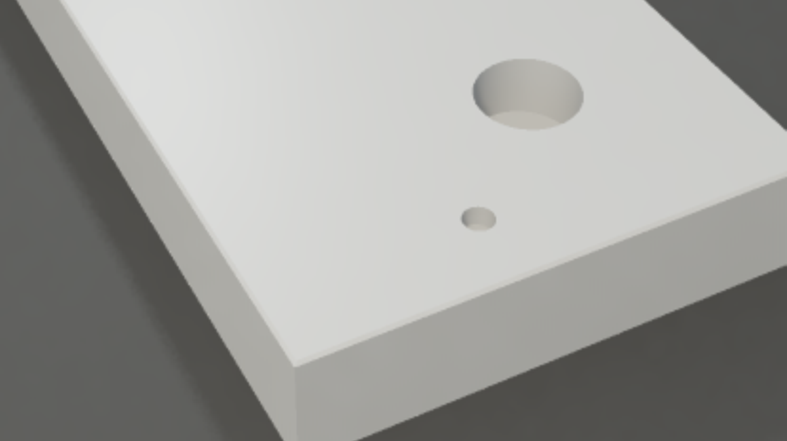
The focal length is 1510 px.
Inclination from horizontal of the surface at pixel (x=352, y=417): 90 degrees
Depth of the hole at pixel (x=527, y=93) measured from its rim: 1 cm
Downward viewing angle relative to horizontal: 44 degrees
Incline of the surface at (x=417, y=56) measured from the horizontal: 0 degrees
